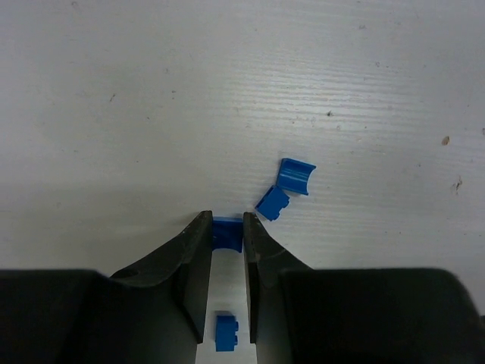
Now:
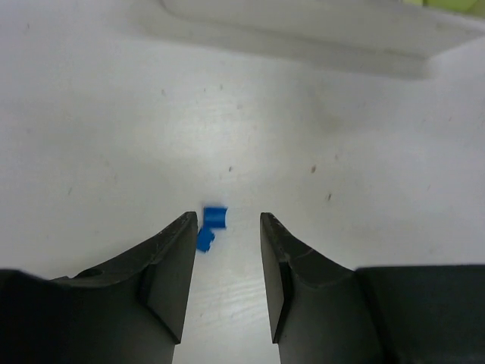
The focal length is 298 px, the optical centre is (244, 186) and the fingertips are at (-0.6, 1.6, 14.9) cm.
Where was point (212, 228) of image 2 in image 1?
[287, 190]
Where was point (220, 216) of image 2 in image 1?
[301, 175]
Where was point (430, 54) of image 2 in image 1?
out of view
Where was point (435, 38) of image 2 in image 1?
out of view
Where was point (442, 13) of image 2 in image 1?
out of view
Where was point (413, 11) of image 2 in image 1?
out of view
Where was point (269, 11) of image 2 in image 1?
out of view
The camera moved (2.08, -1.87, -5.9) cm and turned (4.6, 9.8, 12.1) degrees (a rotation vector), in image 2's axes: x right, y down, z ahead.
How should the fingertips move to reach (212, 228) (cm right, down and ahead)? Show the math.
Match in image 1: (287, 190)
Lens distortion: small
Corrected for the turn = (287, 190) rotated by (-4.6, -9.8, -12.1) degrees = (239, 210)
Parallax in x = 239 − 212 = 27 px
Pixels from centre = 239 − 244 = -5 px
Depth = (focal length × move right − pixels from centre × move ahead) ÷ parallax = (298 × 2.08 − (-5) × (-5.9)) ÷ 27 = (619.84 − 29.5) ÷ 27 = 590.34 ÷ 27 = 21.9 cm
Right of the camera = (x − centre x) × depth ÷ focal length = (212 − 244) × 21.9 ÷ 298 = -2.4 cm
Down from the camera = (y − centre y) × depth ÷ focal length = (228 − 186) × 21.9 ÷ 298 = 3.1 cm
From the fingertips = (right, down, depth) − fingertips = (-2.4, 3.1, 21.9) − (-0.6, 1.6, 14.9) = (-1.8, 1.5, 7.0) cm
Between the fingers? no
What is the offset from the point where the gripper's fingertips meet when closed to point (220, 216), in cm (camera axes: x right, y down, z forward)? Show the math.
Match in image 1: (301, 175)
Lens distortion: small
Corrected for the turn = (301, 175) rotated by (-4.6, -9.8, -12.1) degrees = (249, 193)
Parallax in x = 249 − 220 = 29 px
Pixels from centre = 249 − 244 = 5 px
Depth = (focal length × move right − pixels from centre × move ahead) ÷ parallax = (298 × 2.08 − 5 × (-5.9)) ÷ 29 = (619.84 − (-29.5)) ÷ 29 = 649.34 ÷ 29 = 22.4 cm
Right of the camera = (x − centre x) × depth ÷ focal length = (220 − 244) × 22.4 ÷ 298 = -1.8 cm
Down from the camera = (y − centre y) × depth ÷ focal length = (216 − 186) × 22.4 ÷ 298 = 2.3 cm
From the fingertips = (right, down, depth) − fingertips = (-1.8, 2.3, 22.4) − (-0.6, 1.6, 14.9) = (-1.2, 0.7, 7.5) cm
Between the fingers? no
